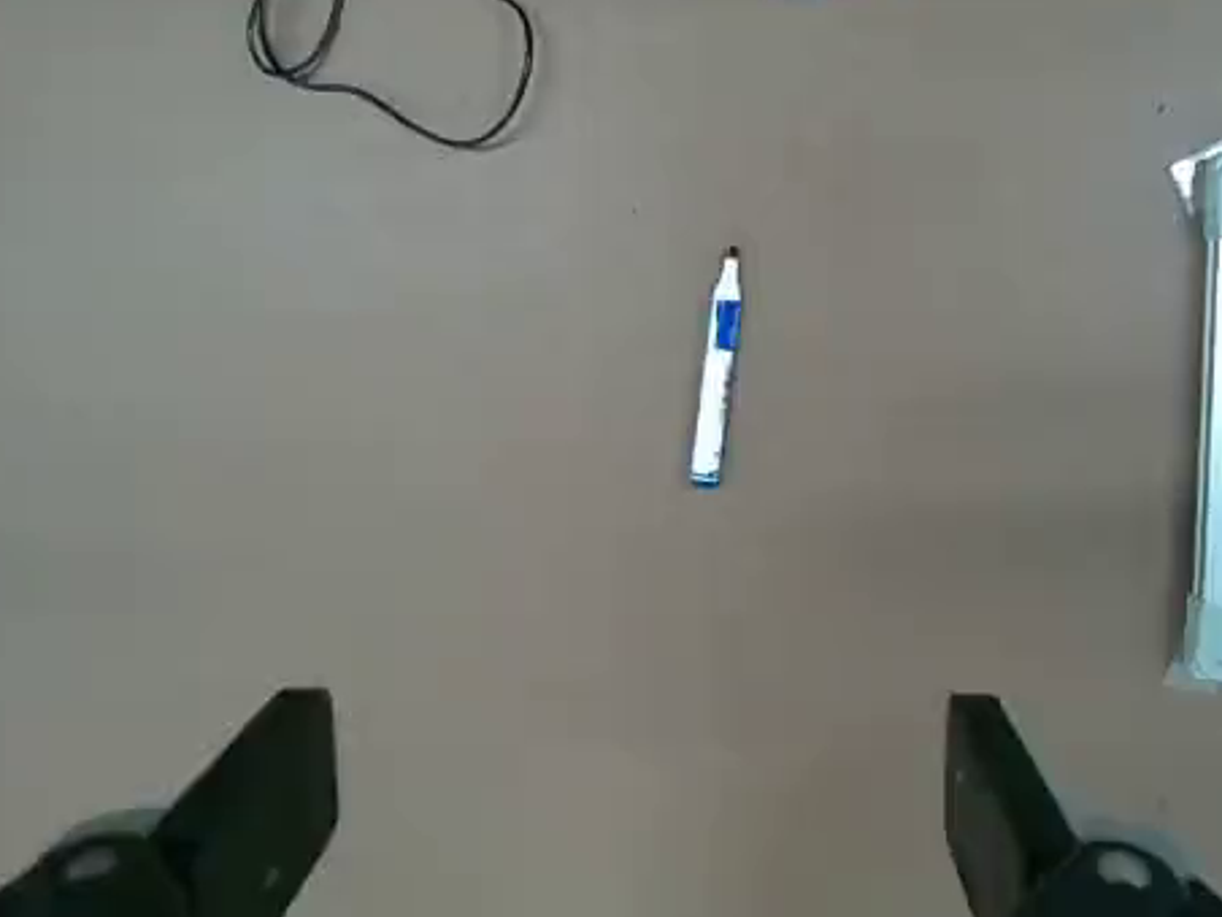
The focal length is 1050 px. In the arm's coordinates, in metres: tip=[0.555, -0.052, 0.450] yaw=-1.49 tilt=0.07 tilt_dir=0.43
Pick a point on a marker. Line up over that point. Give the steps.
Marker: at (712, 374)
Going straight down, the gripper lands at: (718, 409)
Offset right in the image ≈ -0.003 m
Offset up in the image ≈ 0.019 m
Image right, in the arm's axes = (cos(yaw), sin(yaw)) = (cos(-1.49), sin(-1.49)) = (0.081, -0.997)
Image up, in the arm's axes = (-sin(yaw), cos(yaw)) = (0.997, 0.081)
Move = offset right × image right + offset up × image up = -0.003 × (0.081, -0.997) + 0.019 × (0.997, 0.081) = (0.019, 0.005) m
New position = tip + move = (0.555, -0.052) + (0.019, 0.005) = (0.574, -0.047) m
Length of the move = √(0.019² + 0.005²) = 0.01965 m
Lined up before the move (within 0.02 m)? 0.01965 < 0.02, so yes
